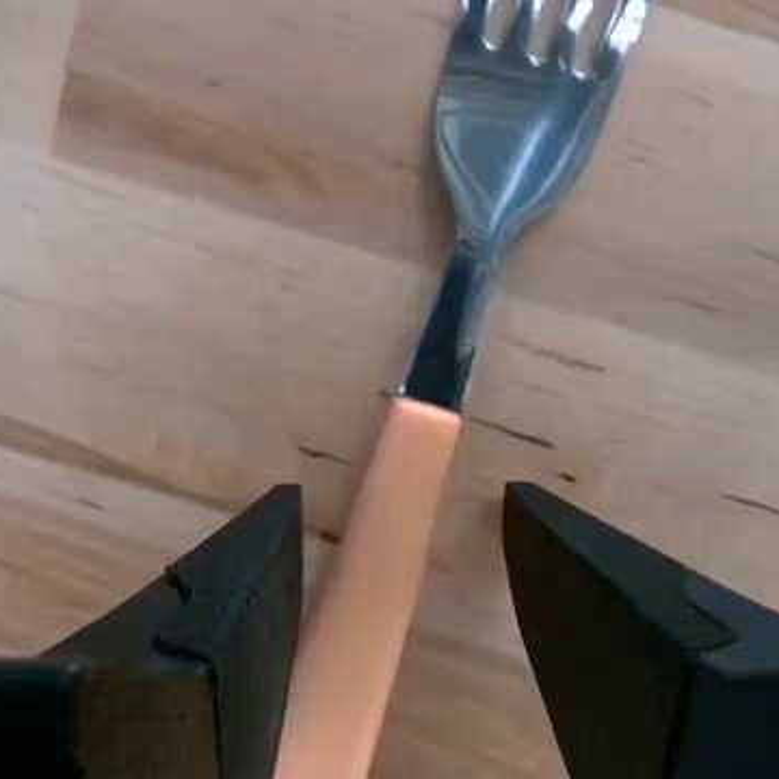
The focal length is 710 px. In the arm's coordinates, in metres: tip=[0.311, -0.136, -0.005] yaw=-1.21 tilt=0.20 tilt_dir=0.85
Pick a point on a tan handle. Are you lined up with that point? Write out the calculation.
Tan handle: at (355, 628)
Where the gripper would land: (413, 510)
Error right in the image ~ -0.009 m
Error up in the image ~ -0.018 m
Image right, in the arm's axes = (cos(yaw), sin(yaw)) = (cos(-1.21), sin(-1.21)) = (0.353, -0.936)
Image up, in the arm's axes = (-sin(yaw), cos(yaw)) = (0.936, 0.353)
Move = error right * image right + error up * image up = -0.009 * (0.353, -0.936) + (-0.018) * (0.936, 0.353) = (-0.020, 0.002) m
Goal = tip + move = (0.311, -0.136) + (-0.020, 0.002) = (0.291, -0.134) m
Distance to move = sqrt((-0.020)**2 + 0.002**2) = 0.02010 m
Lined up (within 0.02 m)? 0.02010 >= 0.02, so no
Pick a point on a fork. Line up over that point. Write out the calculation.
Fork: at (522, 100)
Where the gripper would land: (413, 510)
Error right in the image ~ 0.013 m
Error up in the image ~ 0.060 m
Image right, in the arm's axes = (cos(yaw), sin(yaw)) = (cos(-1.21), sin(-1.21)) = (0.353, -0.936)
Image up, in the arm's axes = (-sin(yaw), cos(yaw)) = (0.936, 0.353)
Move = error right * image right + error up * image up = 0.013 * (0.353, -0.936) + 0.060 * (0.936, 0.353) = (0.061, 0.009) m
Goal = tip + move = (0.311, -0.136) + (0.061, 0.009) = (0.372, -0.127) m
Distance to move = sqrt(0.061**2 + 0.009**2) = 0.062 m
Lined up before the move (within 0.02 m)? 0.062 >= 0.02, so no
